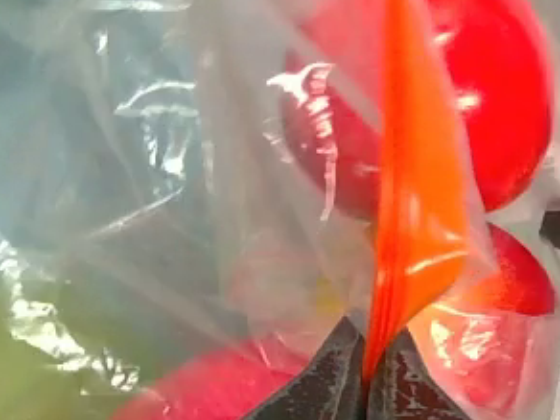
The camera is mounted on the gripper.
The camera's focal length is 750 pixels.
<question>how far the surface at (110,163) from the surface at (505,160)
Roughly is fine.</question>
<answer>150 millimetres</answer>
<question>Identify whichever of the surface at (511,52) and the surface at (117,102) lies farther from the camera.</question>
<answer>the surface at (117,102)</answer>
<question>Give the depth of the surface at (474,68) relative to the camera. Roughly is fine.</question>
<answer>203 millimetres</answer>
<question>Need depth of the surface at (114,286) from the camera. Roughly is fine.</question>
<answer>278 millimetres</answer>
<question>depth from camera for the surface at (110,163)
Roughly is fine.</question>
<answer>291 millimetres</answer>
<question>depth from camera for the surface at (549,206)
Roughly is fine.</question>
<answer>232 millimetres</answer>
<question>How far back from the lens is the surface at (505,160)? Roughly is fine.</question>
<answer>208 millimetres</answer>
